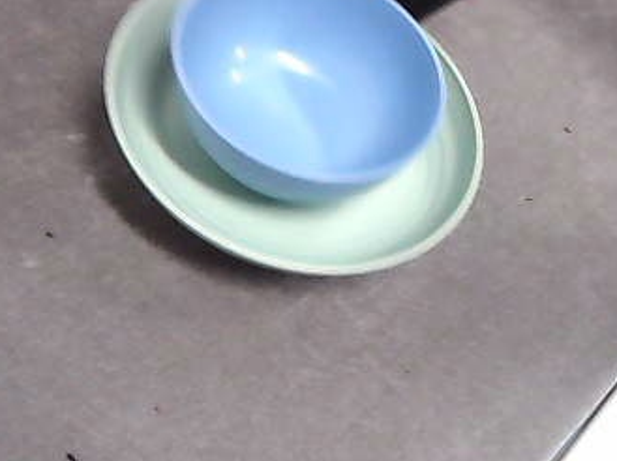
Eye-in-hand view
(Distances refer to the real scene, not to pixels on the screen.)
(1) How far is point column 278, row 445 from point column 179, row 126?
Solution: 19.0 cm
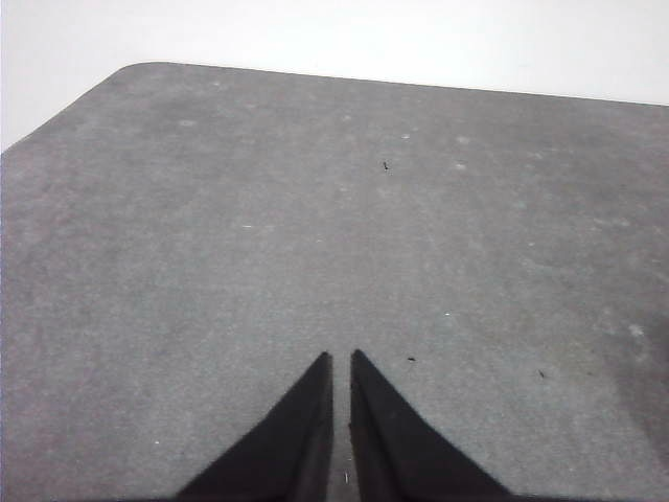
(2) How far is point column 491, row 352 from point column 354, row 132?
Solution: 32.7 cm
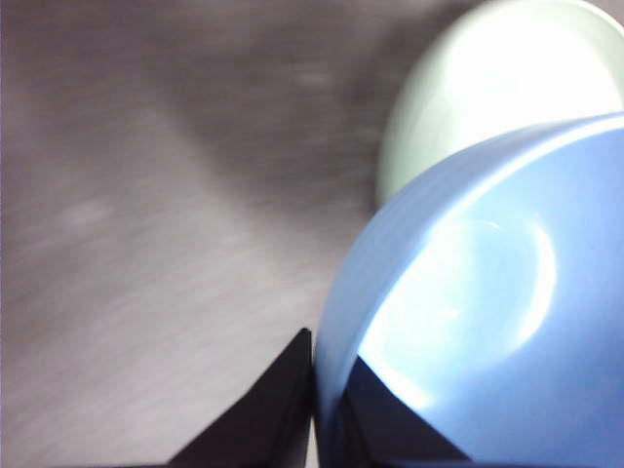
(3) How far is point column 413, row 59 from point column 207, row 148?
Solution: 12.3 cm
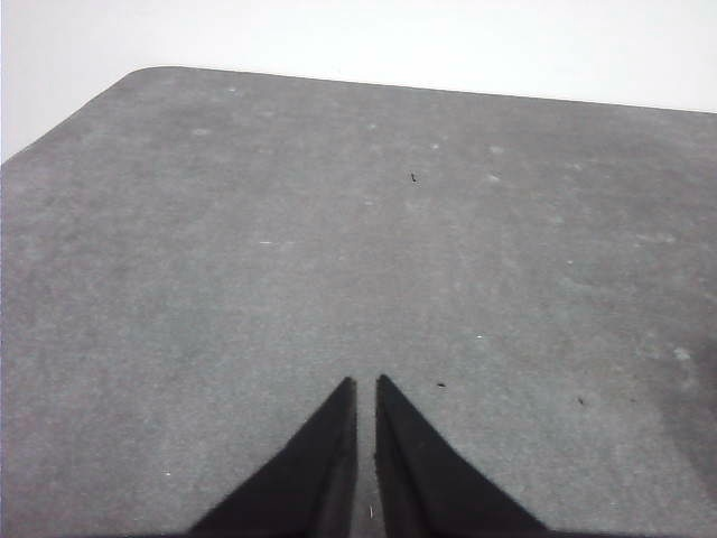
(4) How far is point column 402, row 191 from point column 660, row 443?
Solution: 27.1 cm
